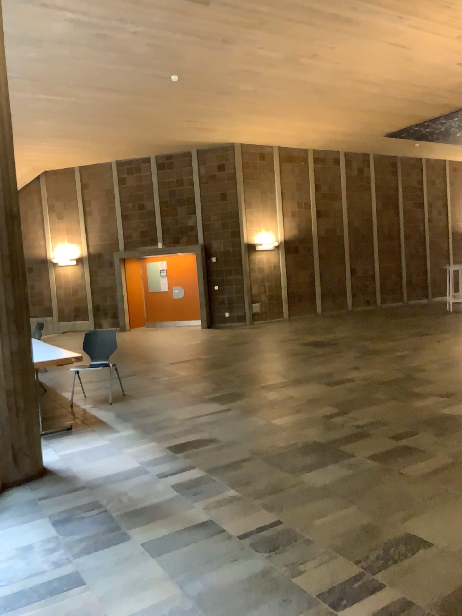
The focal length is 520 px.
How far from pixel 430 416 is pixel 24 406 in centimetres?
345

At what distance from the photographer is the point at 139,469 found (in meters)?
3.85

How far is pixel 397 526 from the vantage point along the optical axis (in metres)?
2.80

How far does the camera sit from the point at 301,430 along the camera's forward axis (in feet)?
14.7

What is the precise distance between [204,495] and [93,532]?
73 centimetres

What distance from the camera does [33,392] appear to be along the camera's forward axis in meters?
3.84

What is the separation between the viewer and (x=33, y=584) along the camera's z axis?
2498 millimetres

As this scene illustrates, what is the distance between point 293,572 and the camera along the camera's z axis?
2443 mm

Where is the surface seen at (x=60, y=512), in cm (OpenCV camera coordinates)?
(-107, 129, 322)

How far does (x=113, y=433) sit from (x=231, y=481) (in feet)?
5.37

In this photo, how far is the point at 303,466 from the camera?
146 inches

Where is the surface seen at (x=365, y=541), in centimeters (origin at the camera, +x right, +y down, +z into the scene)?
(69, 122, 267)

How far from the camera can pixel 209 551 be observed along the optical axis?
2680 millimetres

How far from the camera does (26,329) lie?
385 cm

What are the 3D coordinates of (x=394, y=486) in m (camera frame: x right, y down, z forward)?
(1.04, 1.15, 3.30)
